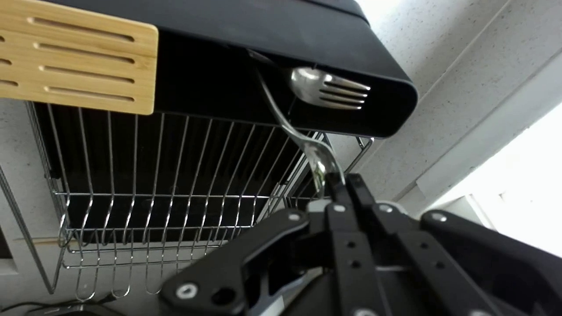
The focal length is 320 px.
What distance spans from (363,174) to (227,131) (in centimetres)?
35.8

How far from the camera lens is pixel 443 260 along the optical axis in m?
0.090

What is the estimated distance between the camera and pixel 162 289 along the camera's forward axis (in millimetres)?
83

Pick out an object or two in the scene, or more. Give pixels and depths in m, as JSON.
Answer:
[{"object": "fork", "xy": [326, 87], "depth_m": 0.220}, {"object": "shiny metal spoon", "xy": [323, 160], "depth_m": 0.163}, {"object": "black utensil caddy", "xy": [281, 26], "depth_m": 0.227}]

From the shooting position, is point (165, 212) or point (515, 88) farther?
point (165, 212)

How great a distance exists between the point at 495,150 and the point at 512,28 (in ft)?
0.541

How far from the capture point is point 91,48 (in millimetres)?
171

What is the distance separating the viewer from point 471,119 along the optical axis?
457 mm

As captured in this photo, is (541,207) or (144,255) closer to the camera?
(541,207)

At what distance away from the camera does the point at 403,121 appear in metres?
0.266

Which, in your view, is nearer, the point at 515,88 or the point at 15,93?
the point at 15,93

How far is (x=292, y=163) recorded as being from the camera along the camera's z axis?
45.9 cm

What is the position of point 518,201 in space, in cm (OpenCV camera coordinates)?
(34.2, 6.1, 46.8)

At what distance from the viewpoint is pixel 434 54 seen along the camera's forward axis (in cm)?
47.1

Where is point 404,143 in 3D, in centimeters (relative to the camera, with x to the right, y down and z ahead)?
(21.0, -2.8, 56.3)

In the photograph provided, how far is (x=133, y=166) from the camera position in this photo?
15.43 inches

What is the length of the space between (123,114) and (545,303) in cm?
34.8

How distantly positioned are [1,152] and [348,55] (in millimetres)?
492
